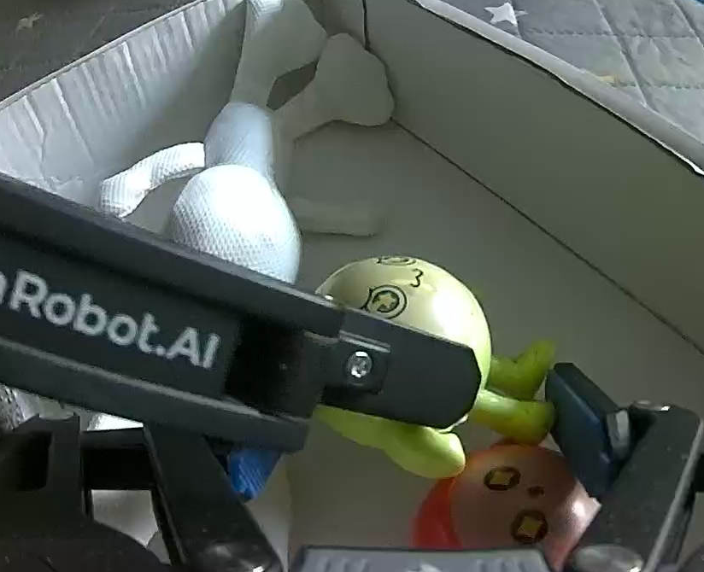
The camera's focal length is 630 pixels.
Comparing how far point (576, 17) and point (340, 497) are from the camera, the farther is point (576, 17).
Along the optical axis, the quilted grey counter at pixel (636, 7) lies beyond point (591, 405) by 231mm.
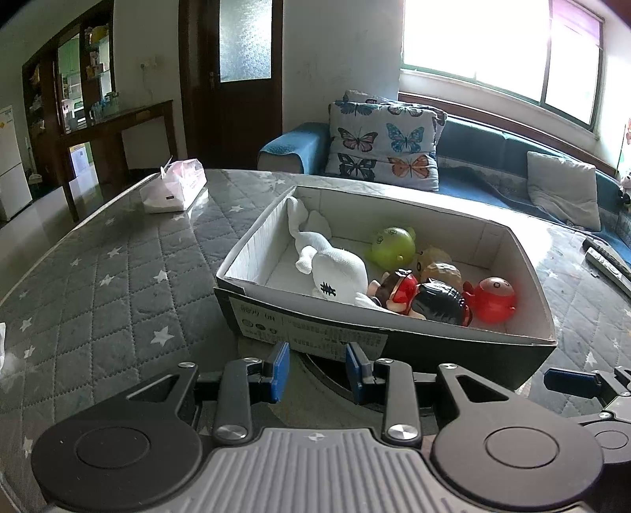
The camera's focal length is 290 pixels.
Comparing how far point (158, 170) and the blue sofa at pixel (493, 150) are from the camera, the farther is point (158, 170).
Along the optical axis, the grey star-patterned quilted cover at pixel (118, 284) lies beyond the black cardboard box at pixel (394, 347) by 107mm.
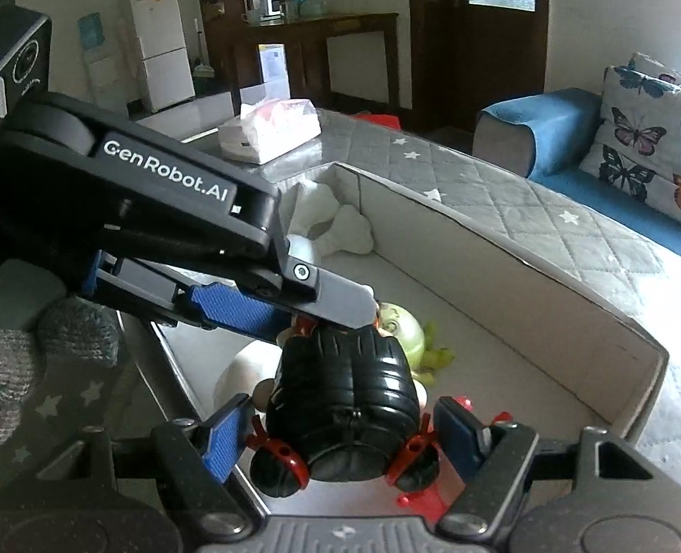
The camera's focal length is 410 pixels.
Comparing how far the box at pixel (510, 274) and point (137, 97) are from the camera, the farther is point (137, 97).
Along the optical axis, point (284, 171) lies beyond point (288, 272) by 372mm.
